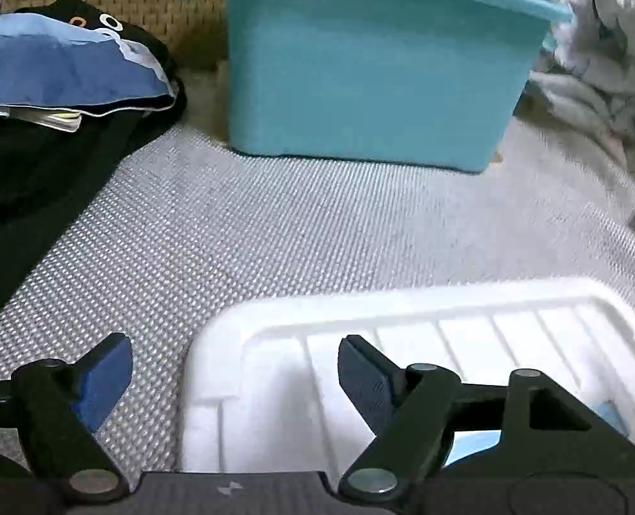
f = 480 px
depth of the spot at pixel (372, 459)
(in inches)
2.8 in
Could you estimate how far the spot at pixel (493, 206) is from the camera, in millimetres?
340 mm
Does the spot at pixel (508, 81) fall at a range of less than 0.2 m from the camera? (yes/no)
no
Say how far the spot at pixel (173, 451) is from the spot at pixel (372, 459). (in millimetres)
118 mm
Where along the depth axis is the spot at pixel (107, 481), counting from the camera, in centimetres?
5.9 cm
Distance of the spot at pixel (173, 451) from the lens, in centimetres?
16.3 cm
